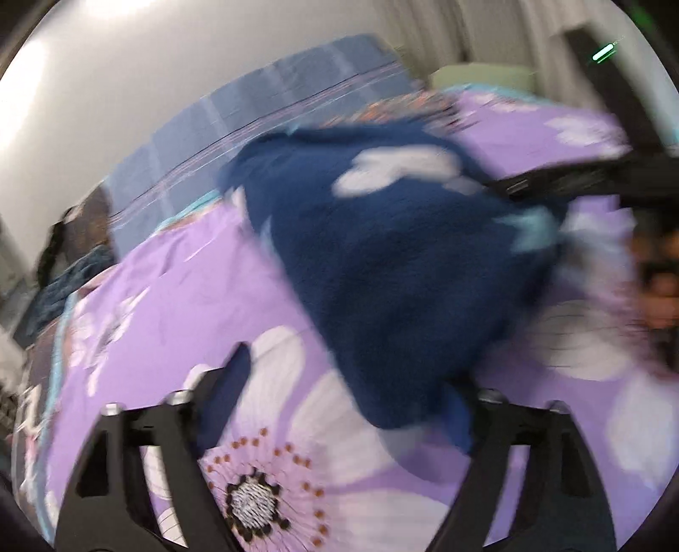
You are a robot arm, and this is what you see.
Q: Depth of the blue fleece garment at (394,263) from the viewer? Write "skip" for anything that's not in the picture.
A: 0.113 m
Q: What is the distance between the camera and the spot at pixel (511,139)?
A: 0.278 m
Q: Quick one: depth of the purple bedsheet at (170,297)? Write "skip" for anything that's not in the picture.
A: 0.318 m
Q: What distance is there between the spot at pixel (484,152) and the spot at pixel (538,136)?
A: 0.109 m
